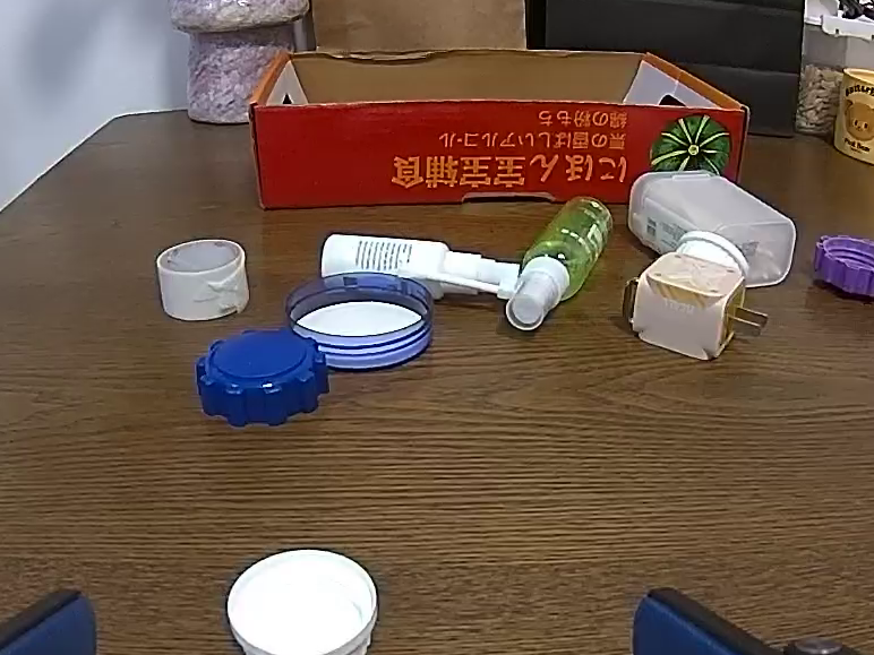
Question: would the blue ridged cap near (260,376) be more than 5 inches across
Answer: no

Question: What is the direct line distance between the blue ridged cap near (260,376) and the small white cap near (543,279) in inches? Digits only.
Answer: 5.6

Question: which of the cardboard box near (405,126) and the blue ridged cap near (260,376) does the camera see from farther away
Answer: cardboard box

